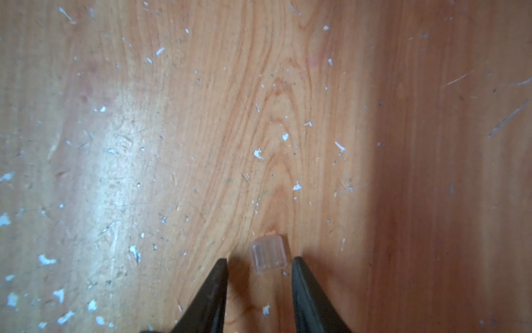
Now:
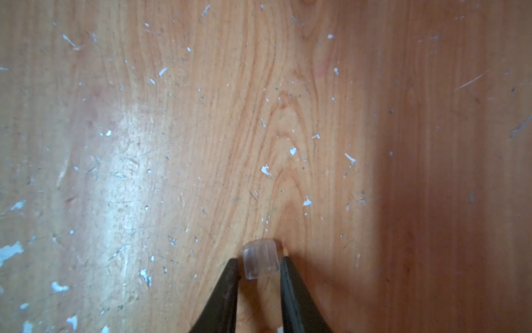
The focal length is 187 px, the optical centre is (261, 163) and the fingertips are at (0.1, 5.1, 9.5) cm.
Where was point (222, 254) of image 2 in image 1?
[212, 233]
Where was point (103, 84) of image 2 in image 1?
[99, 60]
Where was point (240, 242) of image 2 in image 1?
[231, 222]
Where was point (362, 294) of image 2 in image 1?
[345, 277]
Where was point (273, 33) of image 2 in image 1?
[271, 20]
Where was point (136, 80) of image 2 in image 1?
[133, 58]
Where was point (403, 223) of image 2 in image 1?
[387, 211]
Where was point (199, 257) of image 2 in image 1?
[189, 236]
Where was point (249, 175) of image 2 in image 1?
[241, 158]
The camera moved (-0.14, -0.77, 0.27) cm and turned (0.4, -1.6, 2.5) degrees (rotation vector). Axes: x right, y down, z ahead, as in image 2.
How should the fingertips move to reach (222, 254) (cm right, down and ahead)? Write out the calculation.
Same point in image 1: (212, 233)
Lens distortion: small, but non-square pixels can throw off triangulation
Depth ≈ 10.0 cm
Right of the camera ≈ -2.1 cm
Down from the camera ≈ 4.5 cm
From the fingertips = (right, down, depth) − fingertips = (-2.1, 4.5, 10.0) − (0.1, 5.1, 9.5) = (-2.2, -0.6, 0.5) cm
Would closing now pinch that exact spot? maybe
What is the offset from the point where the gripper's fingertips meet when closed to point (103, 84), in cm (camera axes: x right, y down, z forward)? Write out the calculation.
Same point in image 1: (99, 60)
Lens distortion: small, but non-square pixels can throw off triangulation
Depth ≈ 10.3 cm
Right of the camera ≈ -8.7 cm
Down from the camera ≈ -4.0 cm
From the fingertips = (right, down, depth) − fingertips = (-8.7, -4.0, 10.3) − (0.1, 5.1, 9.5) = (-8.8, -9.1, 0.8) cm
Would closing now pinch that exact spot? no
